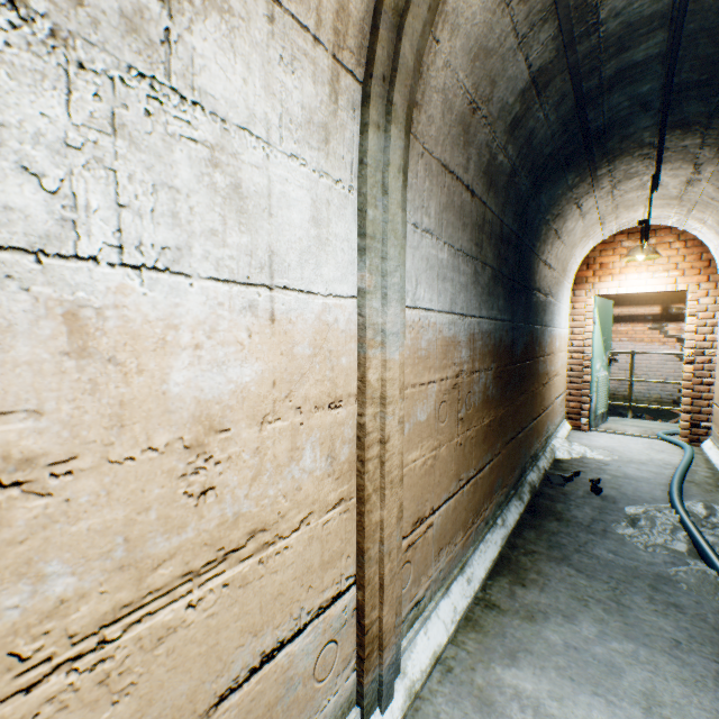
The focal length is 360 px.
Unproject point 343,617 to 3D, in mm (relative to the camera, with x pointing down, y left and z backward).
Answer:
(859, 54, -1198)

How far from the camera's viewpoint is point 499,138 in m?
2.02

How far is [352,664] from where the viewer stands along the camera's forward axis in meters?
1.25

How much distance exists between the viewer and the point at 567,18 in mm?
1665

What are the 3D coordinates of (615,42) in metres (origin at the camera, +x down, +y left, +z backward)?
(-1.69, -1.36, -1.91)

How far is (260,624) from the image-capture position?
0.91 metres

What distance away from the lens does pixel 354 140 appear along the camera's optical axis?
3.73 ft

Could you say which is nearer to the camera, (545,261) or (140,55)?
(140,55)

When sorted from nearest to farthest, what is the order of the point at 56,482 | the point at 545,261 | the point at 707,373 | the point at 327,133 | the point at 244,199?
the point at 56,482, the point at 244,199, the point at 327,133, the point at 545,261, the point at 707,373

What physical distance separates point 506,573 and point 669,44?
125 inches

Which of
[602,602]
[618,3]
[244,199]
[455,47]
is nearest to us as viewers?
[244,199]

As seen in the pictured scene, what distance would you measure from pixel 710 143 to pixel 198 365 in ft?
13.4

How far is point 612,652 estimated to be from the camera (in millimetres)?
1692

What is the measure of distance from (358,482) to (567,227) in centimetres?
410

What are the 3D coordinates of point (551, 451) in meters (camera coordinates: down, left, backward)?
(1.12, -2.34, -4.40)

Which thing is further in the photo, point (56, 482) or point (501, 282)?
point (501, 282)

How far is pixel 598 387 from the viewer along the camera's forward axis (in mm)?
5781

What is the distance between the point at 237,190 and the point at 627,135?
3398 millimetres

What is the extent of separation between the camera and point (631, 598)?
204cm

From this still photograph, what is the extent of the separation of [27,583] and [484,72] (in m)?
2.26

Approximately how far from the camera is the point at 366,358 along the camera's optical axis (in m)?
1.18

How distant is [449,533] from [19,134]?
7.04ft

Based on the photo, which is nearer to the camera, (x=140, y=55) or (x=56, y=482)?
(x=56, y=482)
